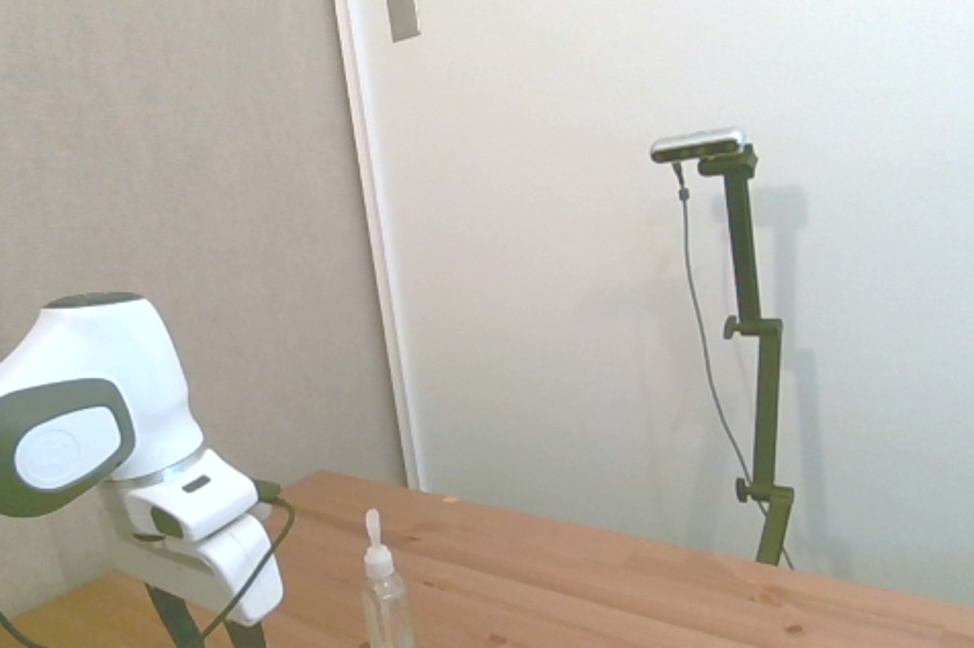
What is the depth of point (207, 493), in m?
0.599
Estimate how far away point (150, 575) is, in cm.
68.5
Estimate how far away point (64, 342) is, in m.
0.553
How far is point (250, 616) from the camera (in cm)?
60.4
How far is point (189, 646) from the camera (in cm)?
72.6
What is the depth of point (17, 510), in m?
0.523
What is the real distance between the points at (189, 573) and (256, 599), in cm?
7.0
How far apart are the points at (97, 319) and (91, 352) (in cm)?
2.3
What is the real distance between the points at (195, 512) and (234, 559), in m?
0.045
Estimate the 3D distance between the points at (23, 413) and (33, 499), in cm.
5.7
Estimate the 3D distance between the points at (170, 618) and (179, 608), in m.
0.011
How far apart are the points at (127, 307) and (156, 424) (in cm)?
8.7
